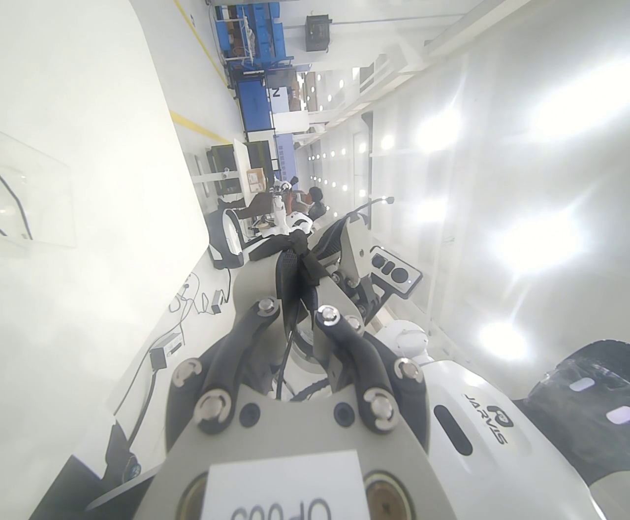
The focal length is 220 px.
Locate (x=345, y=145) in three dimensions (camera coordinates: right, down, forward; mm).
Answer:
(1248, -3335, 6490)

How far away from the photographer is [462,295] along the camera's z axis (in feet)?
13.403

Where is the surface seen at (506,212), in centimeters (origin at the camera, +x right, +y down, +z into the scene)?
(299.5, -67.5, 323.1)

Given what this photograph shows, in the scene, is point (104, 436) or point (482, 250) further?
point (482, 250)

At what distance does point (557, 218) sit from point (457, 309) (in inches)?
82.26

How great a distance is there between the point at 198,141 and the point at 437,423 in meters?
3.410

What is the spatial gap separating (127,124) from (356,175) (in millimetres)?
6671

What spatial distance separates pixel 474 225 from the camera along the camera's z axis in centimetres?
368.6

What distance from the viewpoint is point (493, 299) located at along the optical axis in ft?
11.733

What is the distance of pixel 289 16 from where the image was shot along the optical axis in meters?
4.224

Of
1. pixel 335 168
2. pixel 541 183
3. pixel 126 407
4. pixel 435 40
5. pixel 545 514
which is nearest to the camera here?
pixel 545 514

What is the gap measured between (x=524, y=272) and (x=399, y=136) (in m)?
3.599

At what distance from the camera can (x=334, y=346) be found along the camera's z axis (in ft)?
0.287

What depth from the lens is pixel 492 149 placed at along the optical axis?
327.7cm

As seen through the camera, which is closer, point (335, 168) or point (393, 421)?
point (393, 421)

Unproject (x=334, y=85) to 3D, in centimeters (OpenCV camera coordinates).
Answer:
(87.9, -475.4, 606.1)

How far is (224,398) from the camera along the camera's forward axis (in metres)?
0.067

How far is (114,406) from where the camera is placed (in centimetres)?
103.9

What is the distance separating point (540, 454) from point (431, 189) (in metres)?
4.886

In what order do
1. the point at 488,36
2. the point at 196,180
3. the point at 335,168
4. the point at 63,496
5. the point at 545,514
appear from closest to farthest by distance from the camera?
the point at 545,514 < the point at 63,496 < the point at 196,180 < the point at 488,36 < the point at 335,168

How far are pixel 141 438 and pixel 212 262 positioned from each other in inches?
66.37

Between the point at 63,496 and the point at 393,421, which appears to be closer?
the point at 393,421

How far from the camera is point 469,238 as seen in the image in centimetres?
380.7
